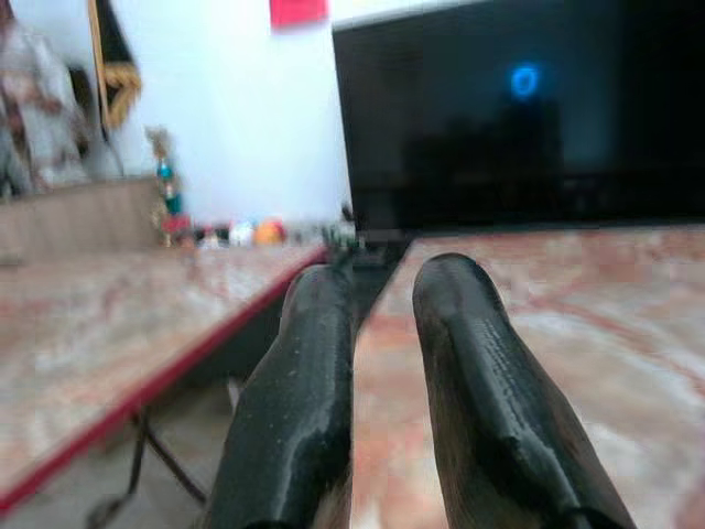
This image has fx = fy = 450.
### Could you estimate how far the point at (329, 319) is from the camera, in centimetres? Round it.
8 centimetres

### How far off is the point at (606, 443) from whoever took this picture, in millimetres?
333 millimetres

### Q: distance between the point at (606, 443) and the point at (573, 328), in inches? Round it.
9 inches

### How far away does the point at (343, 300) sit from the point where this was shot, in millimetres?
89 millimetres

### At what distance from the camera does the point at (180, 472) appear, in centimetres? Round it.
91 centimetres

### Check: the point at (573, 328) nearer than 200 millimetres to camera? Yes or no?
No

